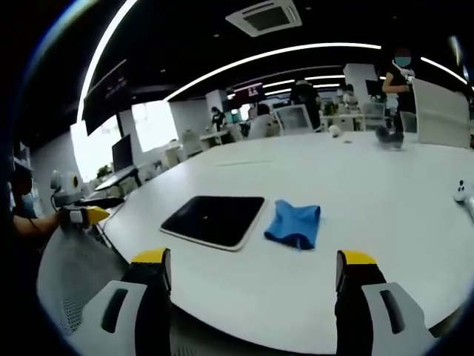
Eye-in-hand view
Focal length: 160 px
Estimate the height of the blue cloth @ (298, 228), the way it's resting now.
2.5 cm
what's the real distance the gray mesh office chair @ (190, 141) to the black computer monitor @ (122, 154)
293.2 cm
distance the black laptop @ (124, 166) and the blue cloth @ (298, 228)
117.1 cm
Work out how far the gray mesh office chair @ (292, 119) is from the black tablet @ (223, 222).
194.0 cm
